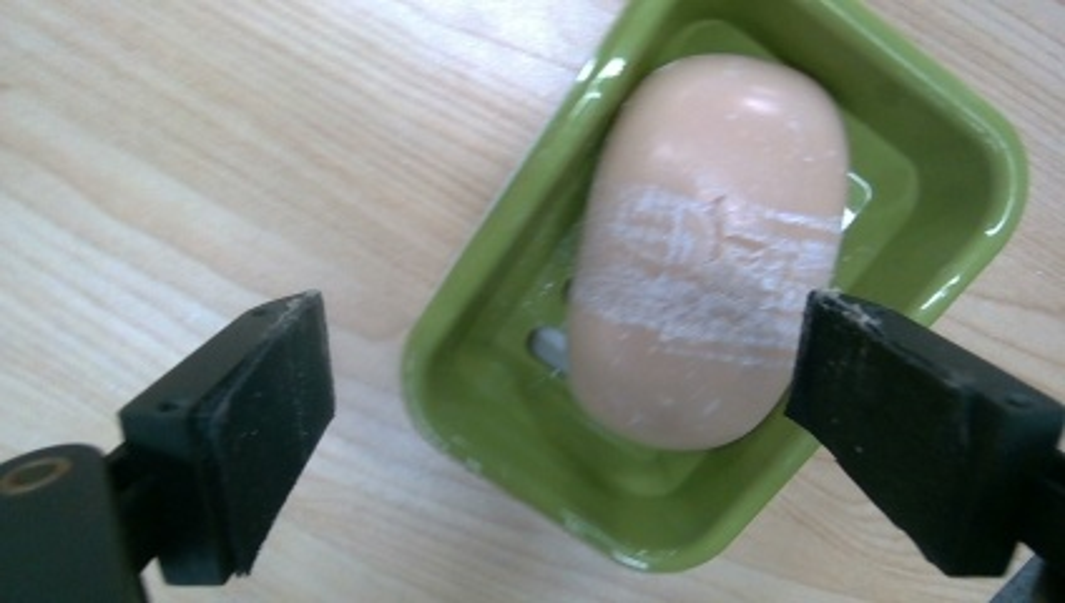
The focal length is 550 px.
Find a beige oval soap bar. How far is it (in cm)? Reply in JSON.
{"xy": [712, 234], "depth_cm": 10.9}
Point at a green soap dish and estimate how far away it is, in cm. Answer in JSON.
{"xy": [659, 506], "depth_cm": 13.8}
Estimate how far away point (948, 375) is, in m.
0.067
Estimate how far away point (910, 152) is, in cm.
12.2
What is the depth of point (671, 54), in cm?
12.5
